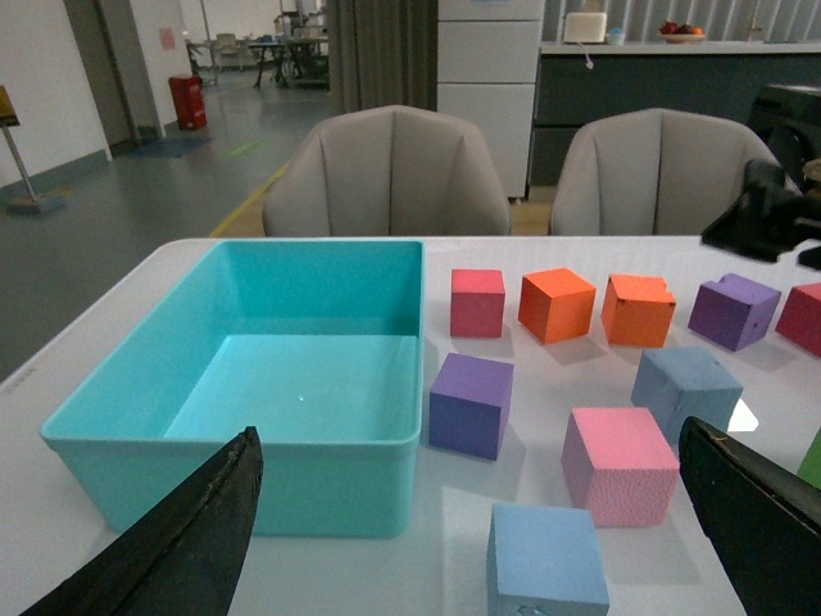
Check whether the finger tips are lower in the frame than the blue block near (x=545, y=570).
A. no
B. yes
A
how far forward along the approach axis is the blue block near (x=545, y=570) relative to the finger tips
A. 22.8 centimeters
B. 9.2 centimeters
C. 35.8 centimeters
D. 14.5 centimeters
B
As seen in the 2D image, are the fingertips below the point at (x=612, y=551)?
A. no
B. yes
A
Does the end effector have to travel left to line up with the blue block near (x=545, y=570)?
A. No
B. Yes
A
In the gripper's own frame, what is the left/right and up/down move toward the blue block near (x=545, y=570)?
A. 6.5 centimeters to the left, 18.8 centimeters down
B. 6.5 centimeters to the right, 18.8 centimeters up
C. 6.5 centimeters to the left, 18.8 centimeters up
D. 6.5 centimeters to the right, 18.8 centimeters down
D
